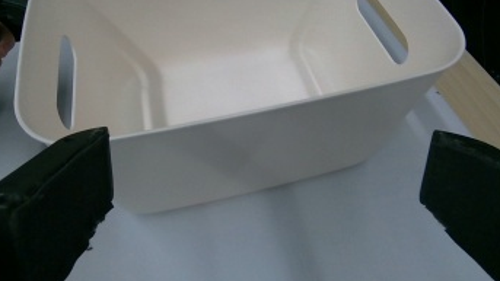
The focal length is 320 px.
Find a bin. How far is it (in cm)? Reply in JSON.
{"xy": [232, 85], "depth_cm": 35.1}
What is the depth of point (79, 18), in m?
0.26
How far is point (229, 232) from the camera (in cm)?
26.7
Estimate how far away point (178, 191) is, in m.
0.23
